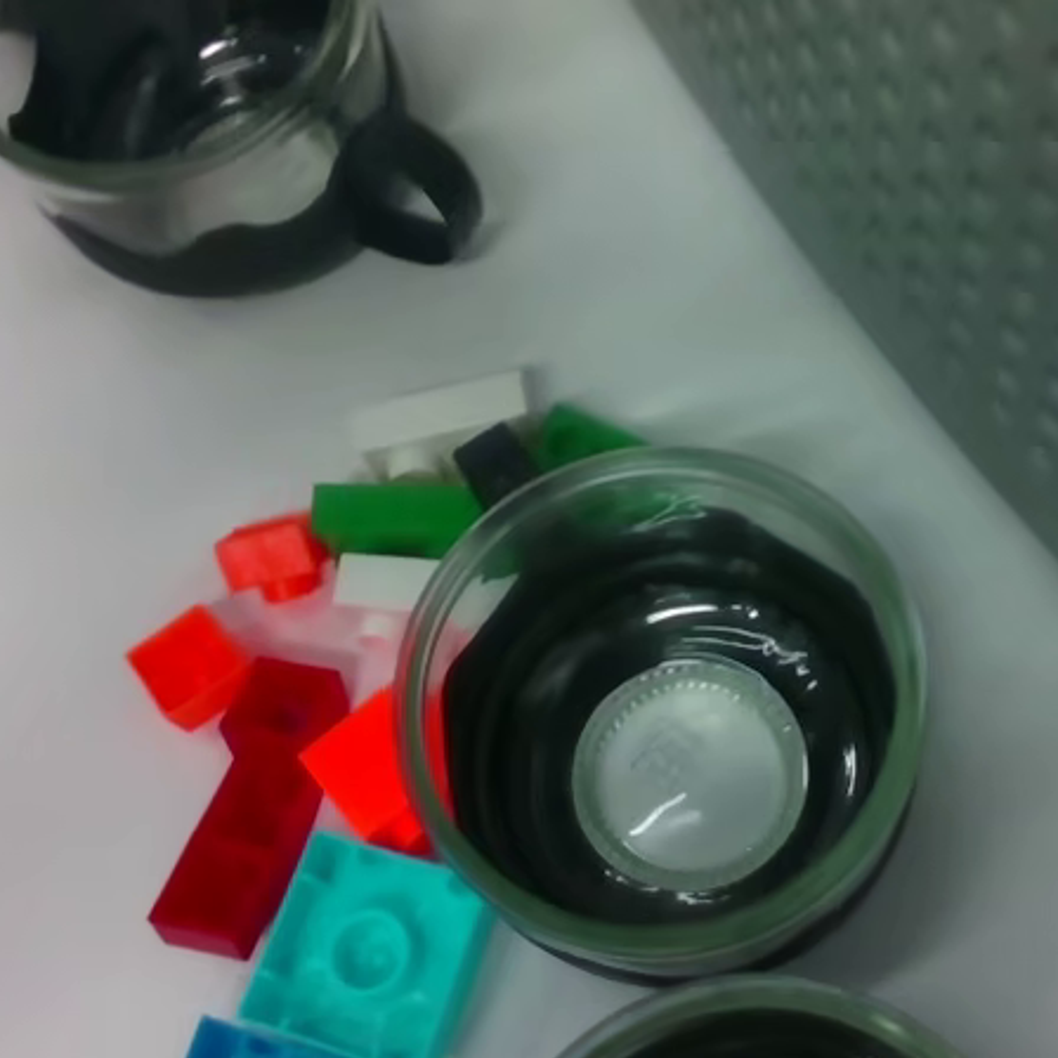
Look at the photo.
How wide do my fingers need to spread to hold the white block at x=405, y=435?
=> approximately 1.2 centimeters
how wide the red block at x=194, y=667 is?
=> approximately 1.7 centimeters
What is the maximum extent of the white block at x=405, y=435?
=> approximately 3.2 centimeters
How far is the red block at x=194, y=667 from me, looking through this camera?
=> approximately 24.9 centimeters
